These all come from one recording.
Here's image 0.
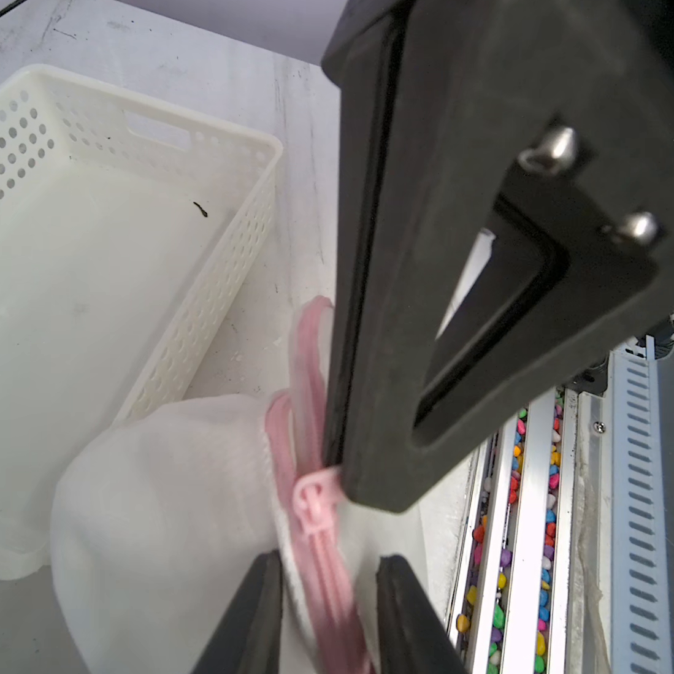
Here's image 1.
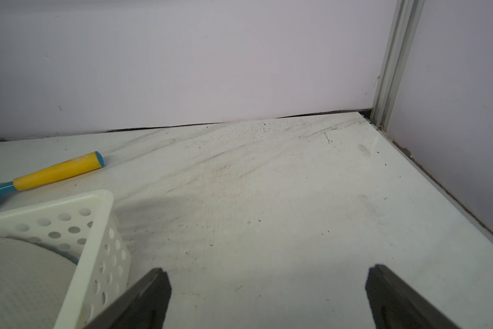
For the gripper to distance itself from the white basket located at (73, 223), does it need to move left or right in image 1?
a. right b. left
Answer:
a
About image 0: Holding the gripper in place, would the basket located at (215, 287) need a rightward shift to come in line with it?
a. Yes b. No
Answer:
a
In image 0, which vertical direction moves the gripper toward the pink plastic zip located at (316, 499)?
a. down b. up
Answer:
b
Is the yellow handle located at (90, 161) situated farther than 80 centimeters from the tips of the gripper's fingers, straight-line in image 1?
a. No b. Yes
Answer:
a
